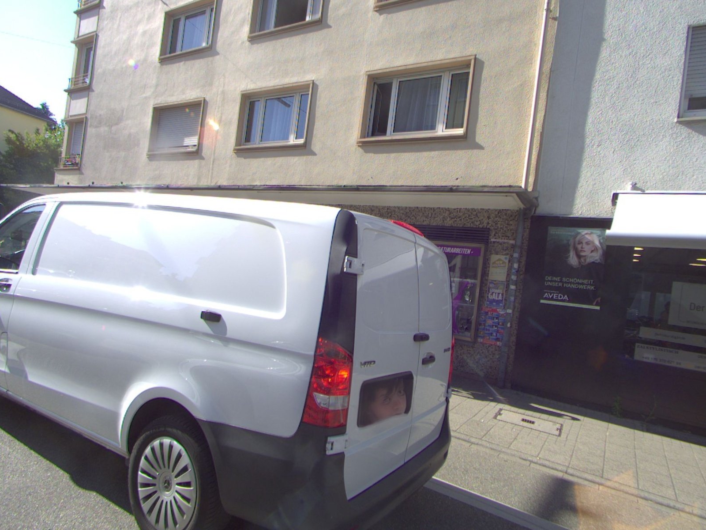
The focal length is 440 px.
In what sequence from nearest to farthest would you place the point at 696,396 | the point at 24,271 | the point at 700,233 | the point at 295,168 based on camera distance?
the point at 24,271 → the point at 700,233 → the point at 696,396 → the point at 295,168

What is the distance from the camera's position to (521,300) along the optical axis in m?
7.20

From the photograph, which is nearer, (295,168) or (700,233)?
(700,233)

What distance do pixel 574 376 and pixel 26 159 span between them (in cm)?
4243

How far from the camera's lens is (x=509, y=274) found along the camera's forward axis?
7.36 metres

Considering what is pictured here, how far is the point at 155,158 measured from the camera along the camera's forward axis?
12793 mm

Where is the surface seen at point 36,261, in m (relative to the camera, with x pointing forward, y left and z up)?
(3.25, 2.36, 0.03)

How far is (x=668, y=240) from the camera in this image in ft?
15.4

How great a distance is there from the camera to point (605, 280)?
656 cm

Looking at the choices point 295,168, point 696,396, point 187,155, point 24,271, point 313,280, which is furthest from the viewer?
point 187,155

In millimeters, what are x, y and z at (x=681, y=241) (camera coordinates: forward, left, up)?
(4629, -3485, 238)

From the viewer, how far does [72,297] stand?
111 inches

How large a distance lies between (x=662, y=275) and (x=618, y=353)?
39.3 feet

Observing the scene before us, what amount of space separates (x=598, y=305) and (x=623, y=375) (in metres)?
1.02

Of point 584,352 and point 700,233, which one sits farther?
point 584,352

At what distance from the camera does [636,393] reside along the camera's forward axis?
6.21m

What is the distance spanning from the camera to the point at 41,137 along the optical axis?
35.6 meters

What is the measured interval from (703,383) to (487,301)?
3067 millimetres

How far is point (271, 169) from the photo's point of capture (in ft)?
34.1

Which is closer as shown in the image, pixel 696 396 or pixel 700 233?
pixel 700 233

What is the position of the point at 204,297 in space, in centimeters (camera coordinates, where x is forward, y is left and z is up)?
(234, 80, -17)

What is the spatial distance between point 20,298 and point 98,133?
13651 mm

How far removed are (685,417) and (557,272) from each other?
8.22ft
